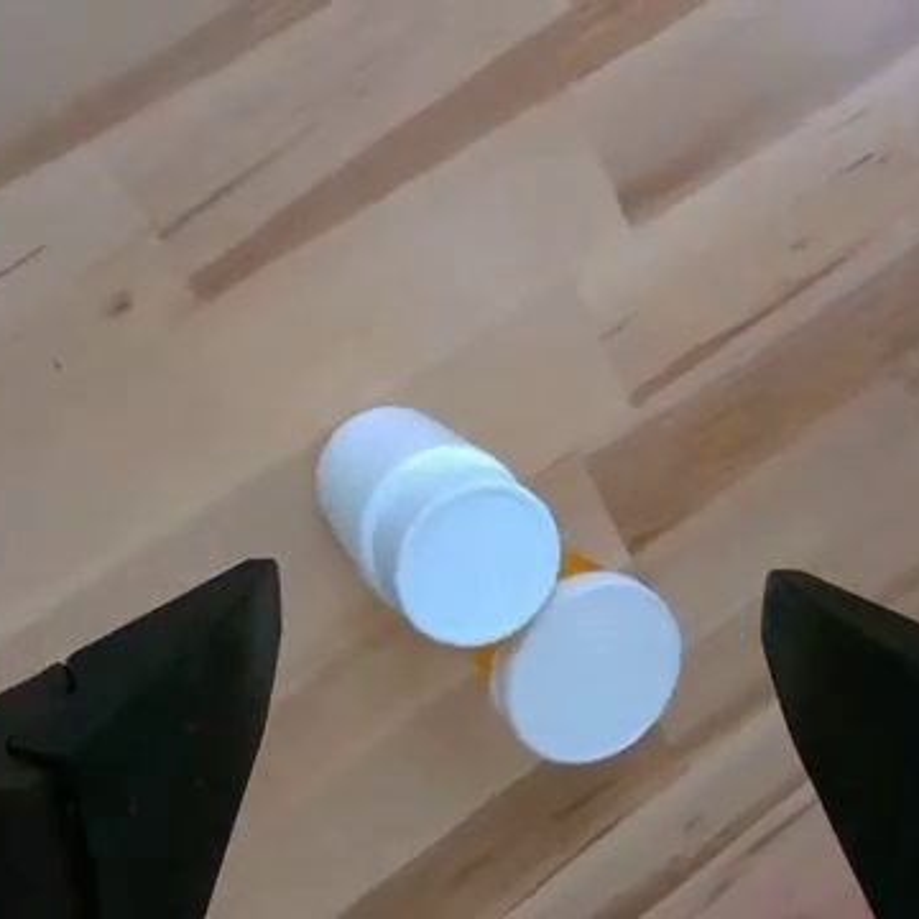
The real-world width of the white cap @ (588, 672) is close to 4.5 centimetres.
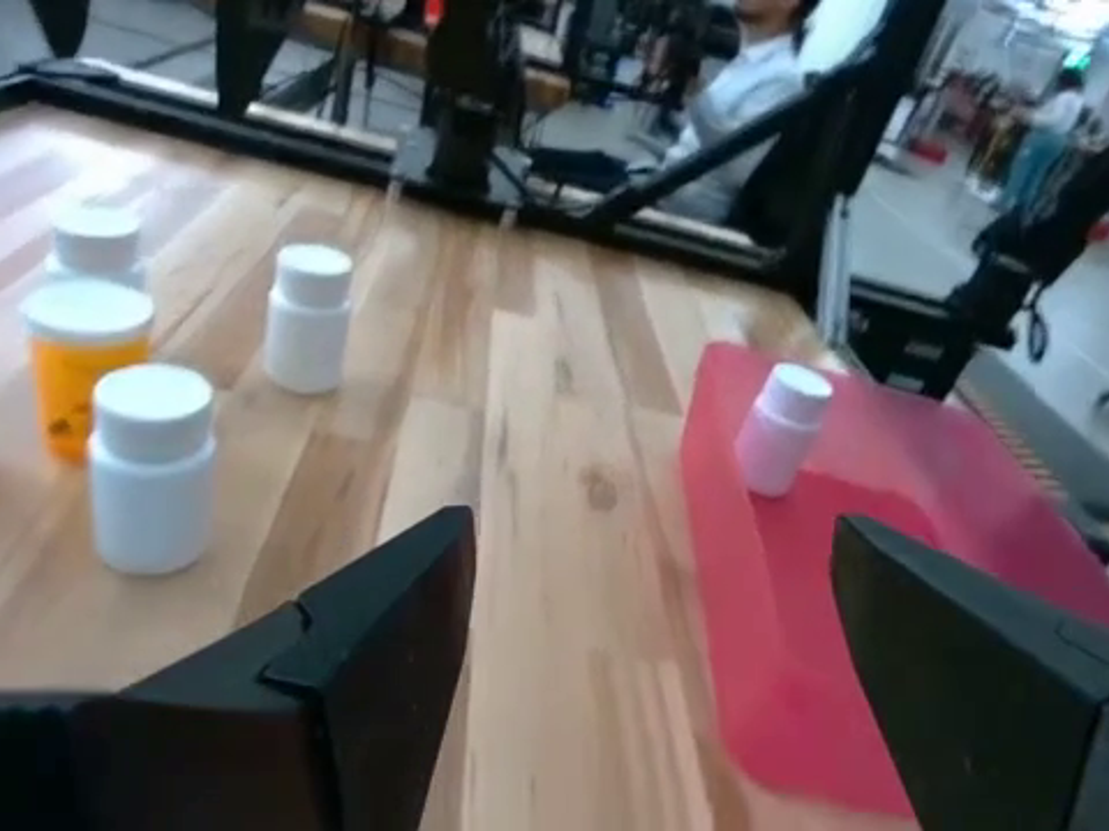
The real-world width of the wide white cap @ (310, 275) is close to 3.6 centimetres.
